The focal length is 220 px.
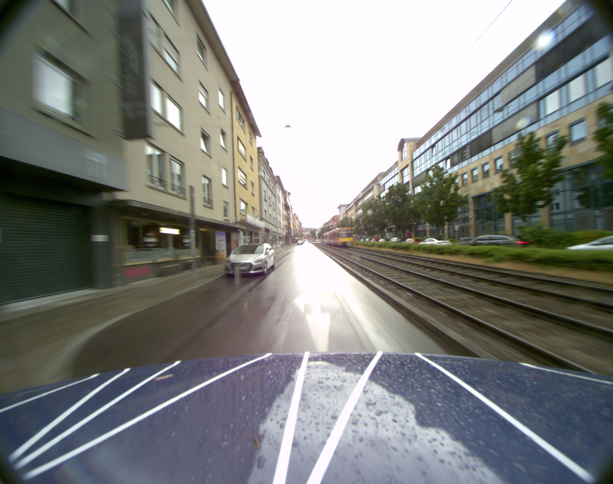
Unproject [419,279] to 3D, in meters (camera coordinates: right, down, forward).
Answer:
(4.56, 1.45, 8.81)

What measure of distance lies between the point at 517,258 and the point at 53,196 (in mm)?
16089

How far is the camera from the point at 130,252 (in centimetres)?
838

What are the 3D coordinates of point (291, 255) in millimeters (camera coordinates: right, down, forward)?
(-1777, 1229, 23601)

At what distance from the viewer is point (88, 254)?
660 centimetres

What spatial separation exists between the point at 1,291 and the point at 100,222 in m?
2.70

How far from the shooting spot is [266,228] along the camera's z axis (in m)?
31.5

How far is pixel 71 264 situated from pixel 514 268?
15951 millimetres

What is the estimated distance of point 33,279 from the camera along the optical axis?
548 centimetres

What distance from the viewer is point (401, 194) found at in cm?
3710

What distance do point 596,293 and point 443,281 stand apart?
3.69m

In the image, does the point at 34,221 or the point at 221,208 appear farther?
the point at 221,208

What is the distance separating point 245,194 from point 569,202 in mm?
27293

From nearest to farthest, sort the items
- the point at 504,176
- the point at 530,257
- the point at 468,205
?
the point at 530,257, the point at 504,176, the point at 468,205

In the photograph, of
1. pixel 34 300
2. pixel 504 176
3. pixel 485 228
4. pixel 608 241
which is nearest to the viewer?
pixel 34 300

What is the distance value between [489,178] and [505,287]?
2283cm

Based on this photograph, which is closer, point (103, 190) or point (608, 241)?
point (103, 190)

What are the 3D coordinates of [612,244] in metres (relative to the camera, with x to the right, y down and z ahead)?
(14.45, 0.02, 10.22)

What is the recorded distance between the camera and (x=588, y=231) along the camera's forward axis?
13401 mm

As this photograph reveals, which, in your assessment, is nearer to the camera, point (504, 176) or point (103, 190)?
point (103, 190)

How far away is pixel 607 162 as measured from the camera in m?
11.2

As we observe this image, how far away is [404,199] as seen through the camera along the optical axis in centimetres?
3868

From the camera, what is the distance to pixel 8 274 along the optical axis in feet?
16.4
